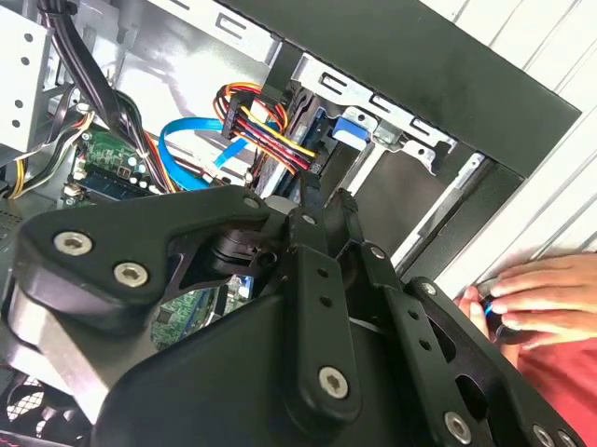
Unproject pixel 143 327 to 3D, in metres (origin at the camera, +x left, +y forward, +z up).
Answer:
(0.029, 0.069, -0.020)

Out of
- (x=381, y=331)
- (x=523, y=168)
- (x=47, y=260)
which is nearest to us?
(x=47, y=260)

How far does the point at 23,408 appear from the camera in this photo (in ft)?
1.096

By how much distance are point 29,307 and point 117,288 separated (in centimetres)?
1.7

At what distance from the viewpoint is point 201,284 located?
0.335 ft

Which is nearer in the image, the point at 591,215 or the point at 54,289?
the point at 54,289

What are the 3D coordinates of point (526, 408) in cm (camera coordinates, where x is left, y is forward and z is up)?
(-5.1, 8.1, -4.2)

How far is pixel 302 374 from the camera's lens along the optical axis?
6.1 cm

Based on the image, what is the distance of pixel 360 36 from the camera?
14.5 centimetres

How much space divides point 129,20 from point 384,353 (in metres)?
0.260

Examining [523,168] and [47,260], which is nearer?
[47,260]

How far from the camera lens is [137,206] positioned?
8.5cm

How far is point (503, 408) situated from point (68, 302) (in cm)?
9.4

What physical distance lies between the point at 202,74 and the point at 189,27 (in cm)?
3.6

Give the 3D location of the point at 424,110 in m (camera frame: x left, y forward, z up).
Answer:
(-0.056, 0.160, 0.048)

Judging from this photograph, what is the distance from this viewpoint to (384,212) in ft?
0.910

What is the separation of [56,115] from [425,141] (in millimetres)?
235

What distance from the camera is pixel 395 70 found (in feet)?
0.498

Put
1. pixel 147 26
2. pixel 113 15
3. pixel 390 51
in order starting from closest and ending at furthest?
pixel 390 51 < pixel 113 15 < pixel 147 26

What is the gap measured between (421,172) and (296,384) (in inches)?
8.35

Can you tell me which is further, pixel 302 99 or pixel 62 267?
pixel 302 99

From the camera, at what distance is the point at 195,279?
101 mm

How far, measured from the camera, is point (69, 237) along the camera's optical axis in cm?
6.8
